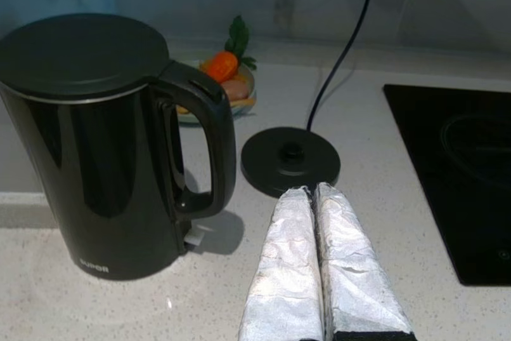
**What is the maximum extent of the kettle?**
250 millimeters.

